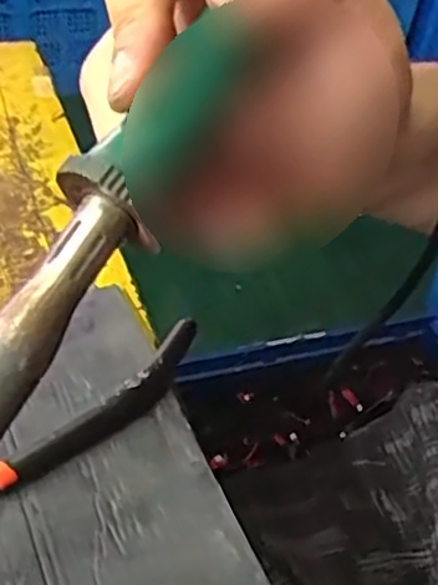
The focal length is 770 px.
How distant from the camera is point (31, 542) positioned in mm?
242

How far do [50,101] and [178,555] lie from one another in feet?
1.06

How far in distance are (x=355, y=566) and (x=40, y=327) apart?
0.22m

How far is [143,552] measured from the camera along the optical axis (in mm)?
243

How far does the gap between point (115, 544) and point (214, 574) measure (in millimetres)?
35

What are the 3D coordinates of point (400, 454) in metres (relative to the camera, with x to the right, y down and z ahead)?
(0.098, 0.089, 0.412)

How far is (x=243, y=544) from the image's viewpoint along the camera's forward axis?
24.7cm

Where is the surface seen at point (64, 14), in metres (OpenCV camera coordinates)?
(-0.364, -0.630, 1.887)

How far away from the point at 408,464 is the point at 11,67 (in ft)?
1.14

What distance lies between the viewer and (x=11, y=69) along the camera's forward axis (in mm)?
511

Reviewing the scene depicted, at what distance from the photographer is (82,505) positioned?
25.6cm

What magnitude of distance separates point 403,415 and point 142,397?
195 millimetres

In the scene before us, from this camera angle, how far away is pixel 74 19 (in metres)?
1.91

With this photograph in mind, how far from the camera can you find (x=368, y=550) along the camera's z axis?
0.35 meters

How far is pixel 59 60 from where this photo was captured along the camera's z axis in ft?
6.40

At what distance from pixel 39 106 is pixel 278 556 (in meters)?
0.30

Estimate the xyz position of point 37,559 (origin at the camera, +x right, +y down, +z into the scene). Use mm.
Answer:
(-59, 87, 237)

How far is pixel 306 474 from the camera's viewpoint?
405 mm
